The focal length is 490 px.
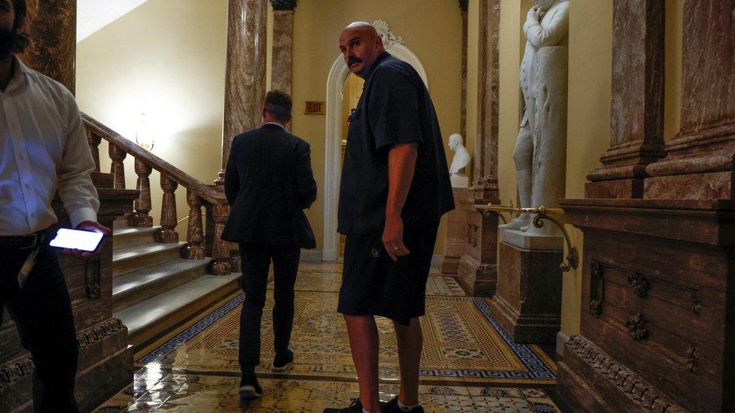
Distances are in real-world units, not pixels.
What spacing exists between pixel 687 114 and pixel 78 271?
265cm

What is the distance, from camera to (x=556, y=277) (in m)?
3.52

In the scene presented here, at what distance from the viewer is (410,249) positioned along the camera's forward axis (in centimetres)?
171

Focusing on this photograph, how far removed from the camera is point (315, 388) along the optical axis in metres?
2.55

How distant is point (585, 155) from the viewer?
2.71 metres

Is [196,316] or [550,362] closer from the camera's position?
[550,362]

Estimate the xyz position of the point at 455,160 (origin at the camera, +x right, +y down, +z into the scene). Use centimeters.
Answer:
(123, -64, 678)

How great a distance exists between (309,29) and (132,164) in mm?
3774

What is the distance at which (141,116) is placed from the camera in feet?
26.9

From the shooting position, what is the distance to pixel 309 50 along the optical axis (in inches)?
319

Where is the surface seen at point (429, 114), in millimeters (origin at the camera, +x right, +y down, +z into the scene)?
(229, -338, 1784)

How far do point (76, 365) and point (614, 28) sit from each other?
8.38 ft

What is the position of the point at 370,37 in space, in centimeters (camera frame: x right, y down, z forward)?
(1, -64, 184)

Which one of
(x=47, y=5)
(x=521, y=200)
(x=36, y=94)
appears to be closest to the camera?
(x=36, y=94)

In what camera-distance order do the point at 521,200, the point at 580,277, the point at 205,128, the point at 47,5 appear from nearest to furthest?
the point at 47,5 < the point at 580,277 < the point at 521,200 < the point at 205,128

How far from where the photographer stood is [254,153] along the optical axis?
96.6 inches

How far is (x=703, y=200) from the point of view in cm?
136

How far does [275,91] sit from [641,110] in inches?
69.1

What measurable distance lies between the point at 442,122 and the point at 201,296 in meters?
5.10

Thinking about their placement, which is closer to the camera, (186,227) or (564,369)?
(564,369)

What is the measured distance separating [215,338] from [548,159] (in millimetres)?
2729

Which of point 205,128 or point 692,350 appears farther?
point 205,128

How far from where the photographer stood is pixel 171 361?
2920 mm
